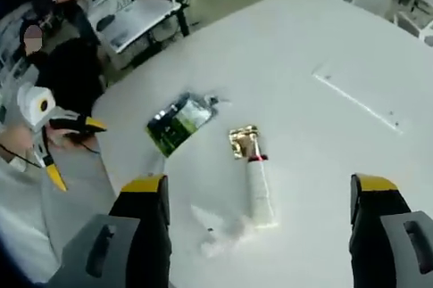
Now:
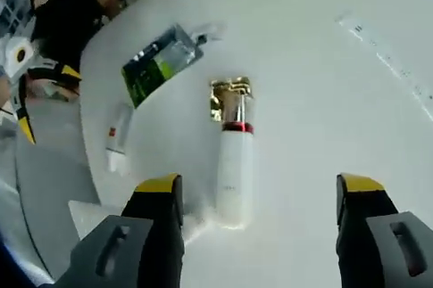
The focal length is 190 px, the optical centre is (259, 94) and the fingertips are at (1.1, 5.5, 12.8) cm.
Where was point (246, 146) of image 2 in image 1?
[266, 170]
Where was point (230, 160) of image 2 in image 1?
[255, 181]
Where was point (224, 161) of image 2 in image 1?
[251, 183]
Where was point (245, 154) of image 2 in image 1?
[266, 176]
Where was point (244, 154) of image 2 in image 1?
[265, 176]
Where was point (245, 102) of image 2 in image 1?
[258, 142]
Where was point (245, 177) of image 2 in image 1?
[269, 192]
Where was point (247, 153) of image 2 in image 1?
[267, 174]
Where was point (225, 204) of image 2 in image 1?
[257, 210]
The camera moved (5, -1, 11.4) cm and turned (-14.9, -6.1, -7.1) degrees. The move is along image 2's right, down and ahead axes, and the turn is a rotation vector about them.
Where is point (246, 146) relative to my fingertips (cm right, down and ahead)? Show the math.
Same point in image 1: (266, 170)
Lens distortion: small
With the camera's turn undone = (266, 170) rotated by (14.9, 6.1, 7.1) degrees = (279, 119)
Shift in x = 279 - 246 = 33 px
Pixels from centre = 279 - 259 = 20 px
Depth = (focal length * move right - pixels from centre * move ahead) / shift = (190 * 5 - 20 * 11.4) / 33 = (950 - 228) / 33 = 722 / 33 = 21.9 cm
Right of the camera ≈ -1.5 cm
Down from the camera ≈ 6.2 cm
From the fingertips = (right, down, depth) - fingertips = (-1.5, 6.2, 21.9) - (1.1, 5.5, 12.8) = (-2.6, 0.7, 9.1) cm
Is that point where the fingertips would close? no
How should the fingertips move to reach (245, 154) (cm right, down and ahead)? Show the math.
Same point in image 1: (266, 176)
Lens distortion: small
With the camera's turn undone = (266, 176) rotated by (14.9, 6.1, 7.1) degrees = (279, 124)
Shift in x = 279 - 245 = 34 px
Pixels from centre = 279 - 259 = 20 px
Depth = (focal length * move right - pixels from centre * move ahead) / shift = (190 * 5 - 20 * 11.4) / 34 = (950 - 228) / 34 = 722 / 34 = 21.2 cm
Right of the camera ≈ -1.6 cm
Down from the camera ≈ 6.9 cm
From the fingertips = (right, down, depth) - fingertips = (-1.6, 6.9, 21.2) - (1.1, 5.5, 12.8) = (-2.7, 1.4, 8.4) cm
Is that point where the fingertips would close? no
